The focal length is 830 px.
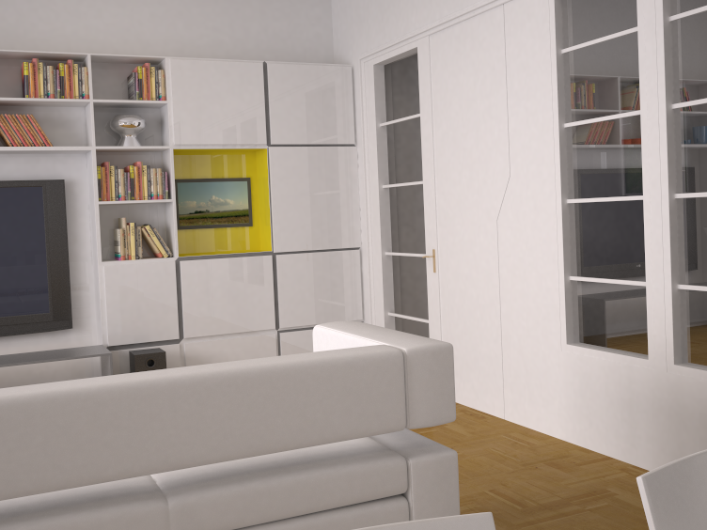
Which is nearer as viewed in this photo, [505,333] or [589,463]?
[589,463]

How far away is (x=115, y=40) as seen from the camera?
20.6ft

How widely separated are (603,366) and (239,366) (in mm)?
2393

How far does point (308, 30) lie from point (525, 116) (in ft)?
9.35

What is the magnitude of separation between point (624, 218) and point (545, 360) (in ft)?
3.26

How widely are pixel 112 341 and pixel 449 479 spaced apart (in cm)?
384

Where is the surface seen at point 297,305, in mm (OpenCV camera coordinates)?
(-435, 318, 6533)

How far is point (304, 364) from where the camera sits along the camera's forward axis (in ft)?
8.14

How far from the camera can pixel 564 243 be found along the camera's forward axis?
4.42m

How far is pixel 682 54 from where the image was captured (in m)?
3.64

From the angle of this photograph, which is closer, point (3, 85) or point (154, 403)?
point (154, 403)

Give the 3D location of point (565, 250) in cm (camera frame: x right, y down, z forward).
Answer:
(113, -8, 443)

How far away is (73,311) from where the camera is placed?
6.14 m

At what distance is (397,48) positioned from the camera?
234 inches

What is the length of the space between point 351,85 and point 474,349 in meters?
2.52

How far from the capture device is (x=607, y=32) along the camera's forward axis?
4.05 meters

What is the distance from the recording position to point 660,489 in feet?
3.55

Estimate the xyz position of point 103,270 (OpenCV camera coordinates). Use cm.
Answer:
(-176, 3, 594)

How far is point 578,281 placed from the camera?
4.39m

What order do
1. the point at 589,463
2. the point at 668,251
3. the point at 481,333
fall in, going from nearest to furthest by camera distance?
the point at 668,251
the point at 589,463
the point at 481,333

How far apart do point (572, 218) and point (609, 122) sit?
57 cm

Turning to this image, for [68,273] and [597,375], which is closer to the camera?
[597,375]

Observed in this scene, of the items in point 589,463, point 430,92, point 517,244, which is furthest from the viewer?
point 430,92
